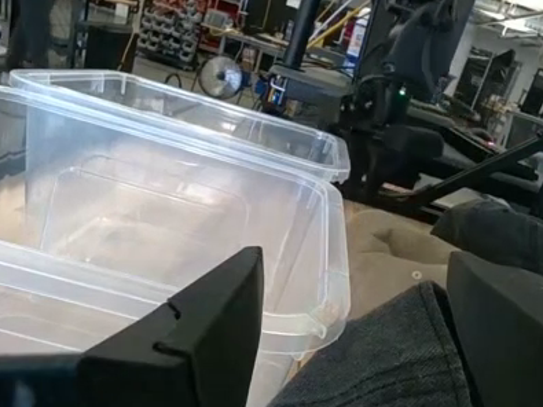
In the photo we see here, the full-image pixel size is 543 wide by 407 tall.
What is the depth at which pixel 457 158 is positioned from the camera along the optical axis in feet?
3.630

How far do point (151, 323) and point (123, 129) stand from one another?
0.298 metres

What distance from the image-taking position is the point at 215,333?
71 millimetres

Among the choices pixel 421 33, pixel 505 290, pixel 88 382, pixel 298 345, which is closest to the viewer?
pixel 88 382

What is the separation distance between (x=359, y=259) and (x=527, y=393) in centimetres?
45.0

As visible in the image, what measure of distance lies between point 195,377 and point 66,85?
13.85 inches

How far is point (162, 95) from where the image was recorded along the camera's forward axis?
42.4 centimetres

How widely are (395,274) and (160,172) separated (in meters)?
0.291

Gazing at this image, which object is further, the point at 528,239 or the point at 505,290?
the point at 528,239

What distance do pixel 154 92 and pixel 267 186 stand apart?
15.7cm

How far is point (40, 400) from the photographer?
0.039 m

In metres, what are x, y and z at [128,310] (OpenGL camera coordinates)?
(-0.052, -0.039, -0.173)

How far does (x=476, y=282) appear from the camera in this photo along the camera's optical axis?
0.087m

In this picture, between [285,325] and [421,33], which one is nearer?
[285,325]

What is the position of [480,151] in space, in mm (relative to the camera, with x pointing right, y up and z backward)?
(563, 138, -1139)

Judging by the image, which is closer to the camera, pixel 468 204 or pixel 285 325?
pixel 285 325

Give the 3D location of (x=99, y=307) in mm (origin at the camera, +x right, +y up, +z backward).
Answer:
(-63, -38, -174)

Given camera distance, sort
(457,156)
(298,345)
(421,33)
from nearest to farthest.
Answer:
(298,345) < (421,33) < (457,156)

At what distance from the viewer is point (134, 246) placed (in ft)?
1.267

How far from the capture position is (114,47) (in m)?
3.674

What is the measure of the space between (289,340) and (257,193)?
0.632ft

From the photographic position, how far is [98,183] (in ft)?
1.212

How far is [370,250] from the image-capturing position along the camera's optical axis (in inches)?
21.80
